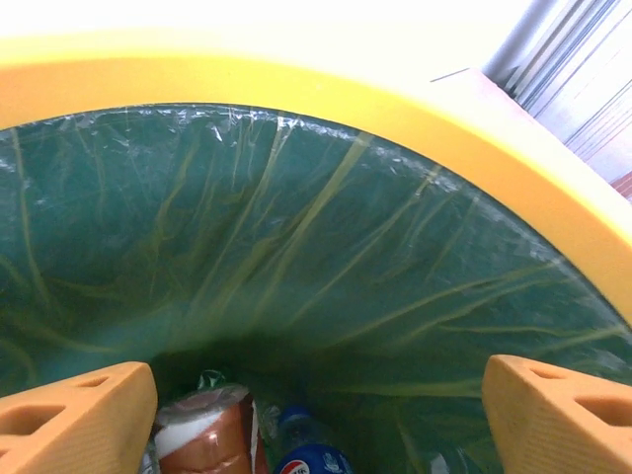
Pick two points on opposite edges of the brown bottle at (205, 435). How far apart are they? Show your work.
Actual span ≈ 5.8 cm
Edge pixels: (155, 444), (258, 426)
Apparent span = √((258 - 155)² + (444 - 426)²) = 105 px
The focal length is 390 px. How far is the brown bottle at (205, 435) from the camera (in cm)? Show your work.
Depth = focal length · actual span / apparent span = 390 · 5.8 / 105 = 21.5 cm
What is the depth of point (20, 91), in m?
0.098
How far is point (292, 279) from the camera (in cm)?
19.5
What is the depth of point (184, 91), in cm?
11.6
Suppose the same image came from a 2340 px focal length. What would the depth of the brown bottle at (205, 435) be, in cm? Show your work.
Depth = focal length · actual span / apparent span = 2340 · 5.8 / 105 = 129.3 cm
